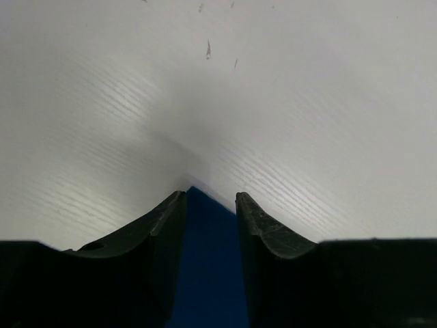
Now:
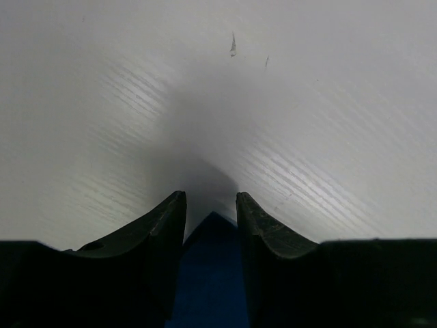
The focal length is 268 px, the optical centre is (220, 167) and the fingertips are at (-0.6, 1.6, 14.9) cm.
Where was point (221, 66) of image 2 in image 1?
[198, 67]
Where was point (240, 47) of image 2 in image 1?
[214, 52]
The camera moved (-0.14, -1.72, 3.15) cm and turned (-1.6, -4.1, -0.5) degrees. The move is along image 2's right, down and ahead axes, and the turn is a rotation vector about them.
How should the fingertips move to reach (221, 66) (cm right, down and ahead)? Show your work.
In image 1: (198, 67)
Lens distortion: small
Corrected for the turn = (198, 67) rotated by (1.6, 4.1, 0.5) degrees = (218, 59)
Shift in y = 59 - 66 = -7 px, too small to triangulate
Depth by eye: about 13.9 cm
Right of the camera = (x - centre x) * depth / focal length = (221 - 220) * 13.9 / 268 = 0.1 cm
Down from the camera = (y - centre y) * depth / focal length = (66 - 167) * 13.9 / 268 = -5.2 cm
From the fingertips = (right, down, depth) - fingertips = (0.1, -5.2, 13.9) - (-0.6, 1.6, 14.9) = (0.7, -6.8, -1.0) cm
Would closing now pinch that exact spot? no
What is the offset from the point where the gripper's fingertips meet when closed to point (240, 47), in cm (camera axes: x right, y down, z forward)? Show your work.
In image 1: (214, 52)
Lens distortion: small
Corrected for the turn = (214, 52) rotated by (1.6, 4.1, 0.5) degrees = (234, 43)
Shift in x = 234 - 240 = -6 px, too small to triangulate
Depth by eye: about 13.8 cm
Right of the camera = (x - centre x) * depth / focal length = (240 - 220) * 13.8 / 268 = 1.0 cm
Down from the camera = (y - centre y) * depth / focal length = (47 - 167) * 13.8 / 268 = -6.2 cm
From the fingertips = (right, down, depth) - fingertips = (1.0, -6.2, 13.8) - (-0.6, 1.6, 14.9) = (1.6, -7.8, -1.1) cm
Would closing now pinch that exact spot? no
